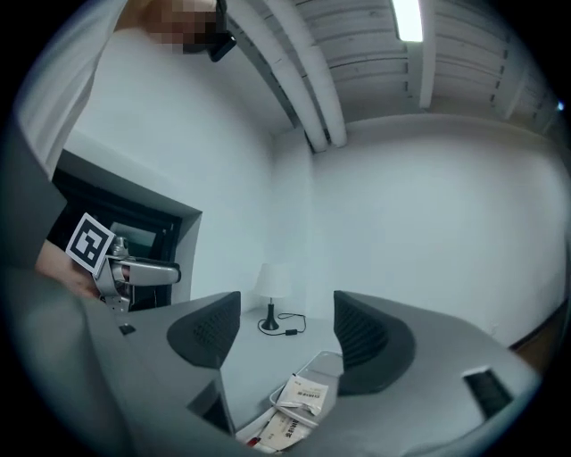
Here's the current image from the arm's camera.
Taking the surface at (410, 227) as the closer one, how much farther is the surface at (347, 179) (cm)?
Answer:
The surface at (347, 179) sits 35.7 centimetres further back.
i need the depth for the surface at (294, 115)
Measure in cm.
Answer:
I'd say 147.8 centimetres.
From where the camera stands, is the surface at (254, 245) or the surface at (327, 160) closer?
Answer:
The surface at (254, 245) is nearer.
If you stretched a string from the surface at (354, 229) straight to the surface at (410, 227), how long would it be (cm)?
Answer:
About 46.4 centimetres.
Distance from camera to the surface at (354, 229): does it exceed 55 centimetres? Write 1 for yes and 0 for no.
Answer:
1
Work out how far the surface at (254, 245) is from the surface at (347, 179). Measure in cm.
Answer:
Around 104.2 centimetres, point to point.
